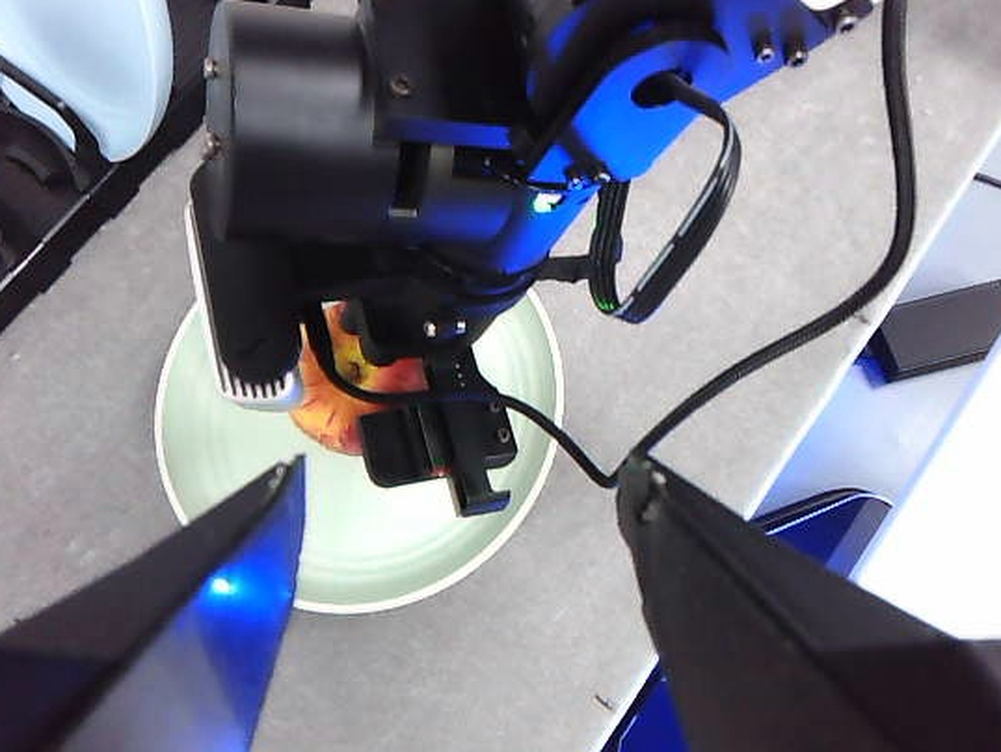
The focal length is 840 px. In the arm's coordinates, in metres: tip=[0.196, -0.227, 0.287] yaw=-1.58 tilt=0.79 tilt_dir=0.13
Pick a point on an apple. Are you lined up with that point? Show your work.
Apple: at (326, 416)
Spot straight below the gripper: (553, 622)
Gap right in the picture: about -0.096 m
Gap up in the picture: about 0.083 m
Picture right, in the arm's axes = (cos(yaw), sin(yaw)) = (cos(-1.58), sin(-1.58)) = (-0.009, -1.000)
Picture up, in the arm's axes = (-sin(yaw), cos(yaw)) = (1.000, -0.009)
Move = gap right * picture right + gap up * picture up = -0.096 * (-0.009, -1.000) + 0.083 * (1.000, -0.009) = (0.084, 0.095) m
Goal = tip + move = (0.196, -0.227) + (0.084, 0.095) = (0.280, -0.132) m
Length of the move = sqrt(0.084^2 + 0.095^2) = 0.127 m
Lined up (within 0.02 m)? 0.127 >= 0.02, so no
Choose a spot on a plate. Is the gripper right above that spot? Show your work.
Plate: at (384, 550)
Spot straight below the gripper: (553, 622)
Gap right in the picture: about -0.079 m
Gap up in the picture: about 0.032 m
Picture right, in the arm's axes = (cos(yaw), sin(yaw)) = (cos(-1.58), sin(-1.58)) = (-0.009, -1.000)
Picture up, in the arm's axes = (-sin(yaw), cos(yaw)) = (1.000, -0.009)
Move = gap right * picture right + gap up * picture up = -0.079 * (-0.009, -1.000) + 0.032 * (1.000, -0.009) = (0.033, 0.079) m
Goal = tip + move = (0.196, -0.227) + (0.033, 0.079) = (0.229, -0.148) m
Length of the move = sqrt(0.033^2 + 0.079^2) = 0.086 m
Lined up (within 0.02 m)? 0.086 >= 0.02, so no
